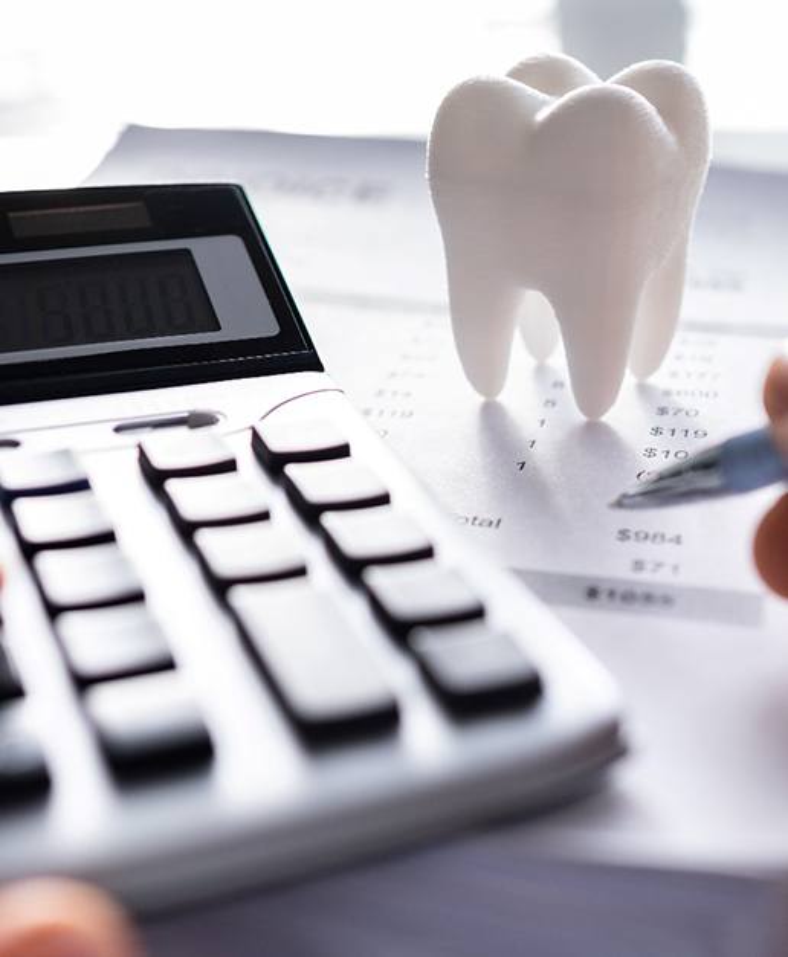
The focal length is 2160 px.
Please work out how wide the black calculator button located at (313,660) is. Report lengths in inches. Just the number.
0.5
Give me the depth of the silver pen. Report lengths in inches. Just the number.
11.8
